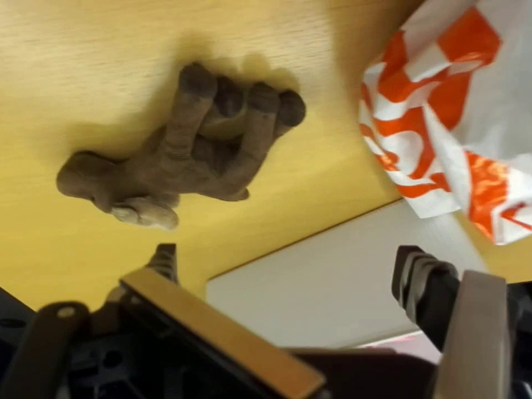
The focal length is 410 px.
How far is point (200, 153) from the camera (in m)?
0.368
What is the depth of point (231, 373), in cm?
7.8
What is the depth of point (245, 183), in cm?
38.2
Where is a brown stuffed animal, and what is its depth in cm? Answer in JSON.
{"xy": [164, 172], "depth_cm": 36.5}
